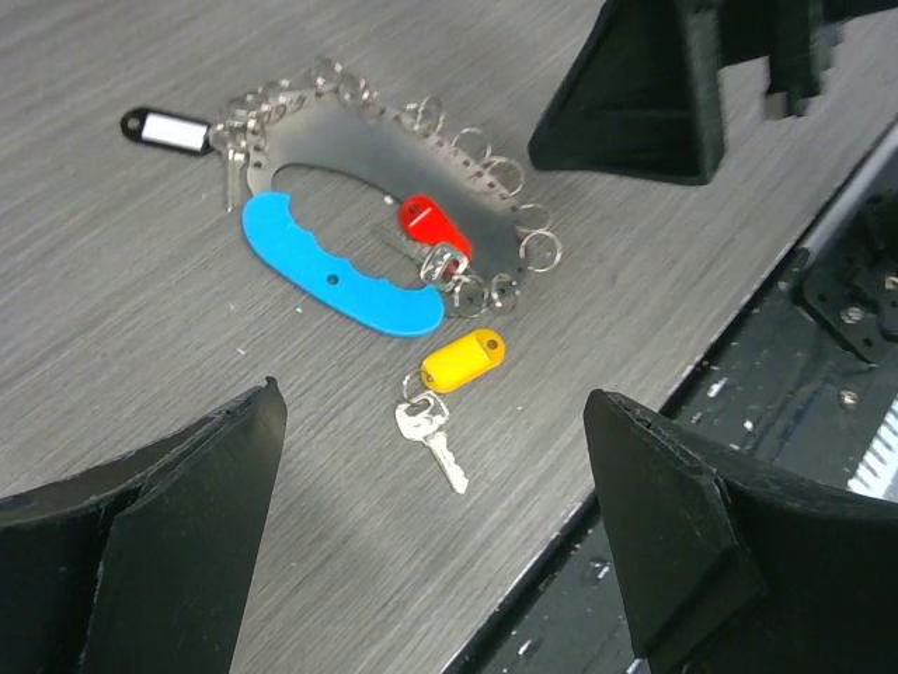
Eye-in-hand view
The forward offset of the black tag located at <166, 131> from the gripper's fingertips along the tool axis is 18.5 cm.
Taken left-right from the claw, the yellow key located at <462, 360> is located 1.0 cm to the right.
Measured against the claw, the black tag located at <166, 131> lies left.
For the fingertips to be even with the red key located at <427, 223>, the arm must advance 16.0 cm.
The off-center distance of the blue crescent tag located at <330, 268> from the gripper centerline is 5.7 cm to the left.
